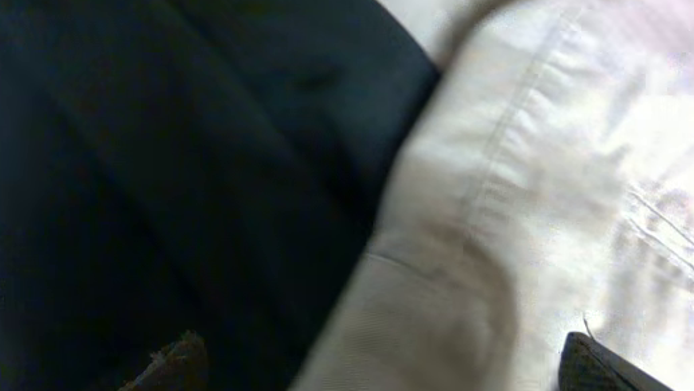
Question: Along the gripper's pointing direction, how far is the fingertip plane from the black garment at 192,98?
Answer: 4.9 centimetres

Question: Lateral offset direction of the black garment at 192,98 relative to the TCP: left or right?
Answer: left

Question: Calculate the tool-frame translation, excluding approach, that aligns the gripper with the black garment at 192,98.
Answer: left by 5.3 centimetres / up by 4.8 centimetres

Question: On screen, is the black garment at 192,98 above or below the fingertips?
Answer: above

